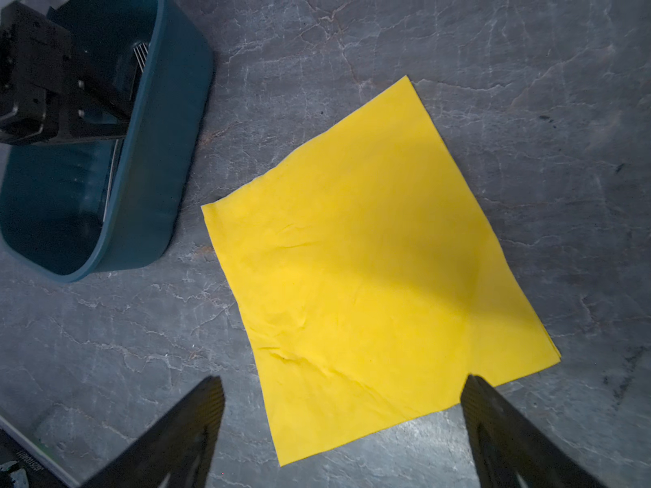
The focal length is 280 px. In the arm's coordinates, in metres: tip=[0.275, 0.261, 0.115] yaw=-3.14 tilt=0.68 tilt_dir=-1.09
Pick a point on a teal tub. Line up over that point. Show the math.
Teal tub: at (70, 231)
Spot straight below the gripper: (389, 331)
Gap right in the image: about -0.330 m
Gap up in the image: about 0.079 m
Image right, in the arm's axes = (cos(yaw), sin(yaw)) = (cos(-3.14), sin(-3.14)) = (-1.000, -0.002)
Image up, in the arm's axes = (-sin(yaw), cos(yaw)) = (0.002, -1.000)
Move = gap right * image right + gap up * image up = -0.330 * (-1.000, -0.002) + 0.079 * (0.002, -1.000) = (0.330, -0.078) m
New position = tip + move = (0.275, 0.261) + (0.330, -0.078) = (0.605, 0.183) m
Length of the move = sqrt(0.330^2 + (-0.078)^2) = 0.339 m
Lined up before moving (within 0.02 m)? 0.339 >= 0.02, so no
